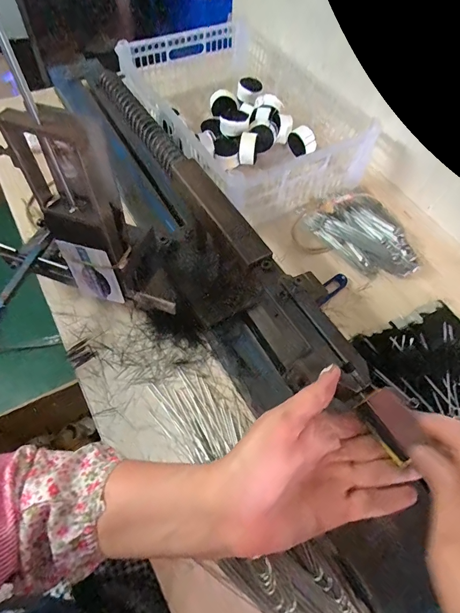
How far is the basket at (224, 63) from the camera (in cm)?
62.9
